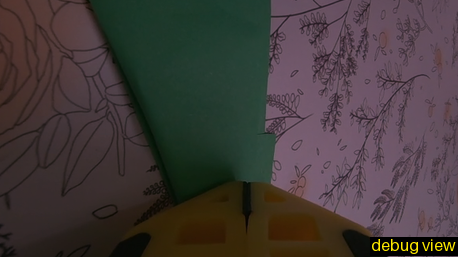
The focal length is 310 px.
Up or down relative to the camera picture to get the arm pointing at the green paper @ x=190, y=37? up
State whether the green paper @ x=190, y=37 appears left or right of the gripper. left
